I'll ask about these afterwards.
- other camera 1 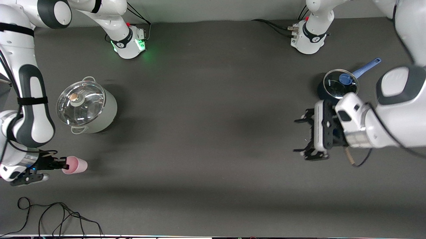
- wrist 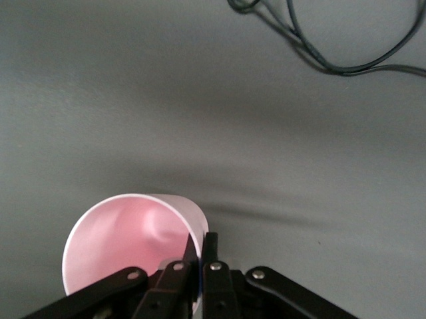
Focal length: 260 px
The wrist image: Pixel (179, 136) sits 255 mm from the camera.
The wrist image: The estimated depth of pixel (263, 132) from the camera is 249 mm.
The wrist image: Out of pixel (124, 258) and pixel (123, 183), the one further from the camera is pixel (123, 183).
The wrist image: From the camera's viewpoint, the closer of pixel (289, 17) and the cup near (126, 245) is the cup near (126, 245).
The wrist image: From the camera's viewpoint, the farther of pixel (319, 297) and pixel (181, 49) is pixel (181, 49).
